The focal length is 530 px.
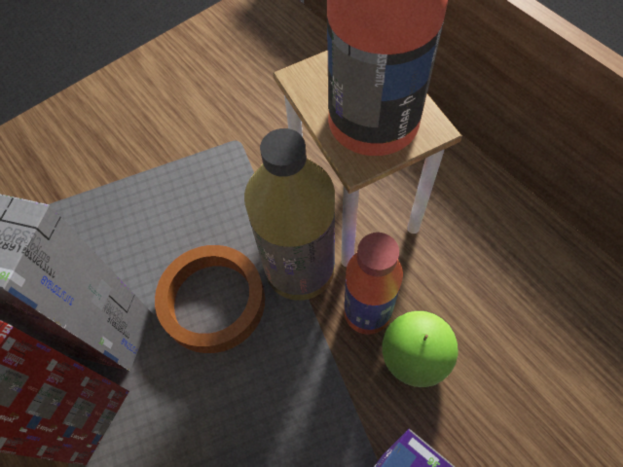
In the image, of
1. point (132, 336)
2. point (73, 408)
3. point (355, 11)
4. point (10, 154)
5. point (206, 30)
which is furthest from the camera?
point (206, 30)

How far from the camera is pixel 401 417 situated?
458 mm

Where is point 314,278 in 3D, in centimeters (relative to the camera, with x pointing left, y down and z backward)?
(-0.3, 4.0, -47.1)

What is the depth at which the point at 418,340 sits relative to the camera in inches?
16.91

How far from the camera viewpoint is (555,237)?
20.88 inches

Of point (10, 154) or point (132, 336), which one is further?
point (10, 154)

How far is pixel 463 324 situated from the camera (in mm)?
494

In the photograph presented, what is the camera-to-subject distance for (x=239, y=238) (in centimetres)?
54.2

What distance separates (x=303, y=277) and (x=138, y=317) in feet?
0.507

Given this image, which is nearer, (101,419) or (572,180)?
(101,419)

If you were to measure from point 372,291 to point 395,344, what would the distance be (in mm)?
62

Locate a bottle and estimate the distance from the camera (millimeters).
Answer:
(372, 283), 397 millimeters

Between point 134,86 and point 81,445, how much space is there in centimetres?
41.0

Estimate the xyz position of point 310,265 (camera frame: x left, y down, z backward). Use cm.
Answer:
(0.1, 2.6, -44.1)

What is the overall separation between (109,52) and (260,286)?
1.778 meters

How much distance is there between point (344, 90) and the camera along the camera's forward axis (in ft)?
1.123

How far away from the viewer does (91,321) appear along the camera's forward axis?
0.400 m

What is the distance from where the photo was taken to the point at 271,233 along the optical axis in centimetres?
39.0
